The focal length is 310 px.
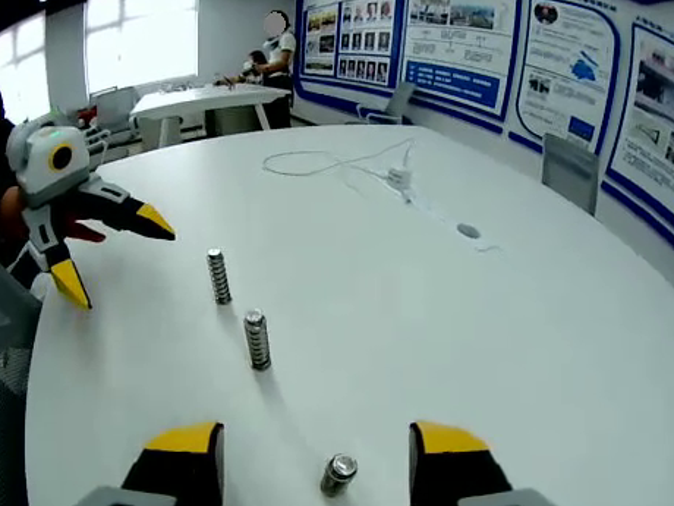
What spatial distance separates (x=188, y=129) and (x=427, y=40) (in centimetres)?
338.0

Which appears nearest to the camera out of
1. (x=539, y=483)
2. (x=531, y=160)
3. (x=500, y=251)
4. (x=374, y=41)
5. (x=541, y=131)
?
(x=539, y=483)

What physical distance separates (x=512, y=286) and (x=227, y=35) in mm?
4895

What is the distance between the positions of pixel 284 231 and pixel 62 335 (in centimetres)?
30.5

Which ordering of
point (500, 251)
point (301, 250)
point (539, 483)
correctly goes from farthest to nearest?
point (500, 251) → point (301, 250) → point (539, 483)

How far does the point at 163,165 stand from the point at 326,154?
1.265 feet

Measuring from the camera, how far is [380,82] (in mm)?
2898

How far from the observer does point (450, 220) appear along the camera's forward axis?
0.482 meters

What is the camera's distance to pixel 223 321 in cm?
26.6

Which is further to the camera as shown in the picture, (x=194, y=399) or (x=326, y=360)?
(x=326, y=360)

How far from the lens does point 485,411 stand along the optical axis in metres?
0.209

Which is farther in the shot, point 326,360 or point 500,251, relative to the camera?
point 500,251

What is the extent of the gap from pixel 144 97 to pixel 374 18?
2624 mm

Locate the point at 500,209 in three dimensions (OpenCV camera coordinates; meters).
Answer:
(0.330, -0.094, 0.561)

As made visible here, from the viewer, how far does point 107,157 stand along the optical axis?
1.873m

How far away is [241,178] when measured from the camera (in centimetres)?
55.2

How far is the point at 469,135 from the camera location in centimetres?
221.3

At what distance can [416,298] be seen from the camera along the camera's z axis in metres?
0.319

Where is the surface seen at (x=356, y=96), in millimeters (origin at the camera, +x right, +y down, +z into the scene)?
(252, -1850, 3312)

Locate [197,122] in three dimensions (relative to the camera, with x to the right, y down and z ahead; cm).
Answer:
(-198.2, -194.3, 389.1)

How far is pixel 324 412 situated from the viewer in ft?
0.669

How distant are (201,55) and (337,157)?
434.1cm

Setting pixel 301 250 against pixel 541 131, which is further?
pixel 541 131
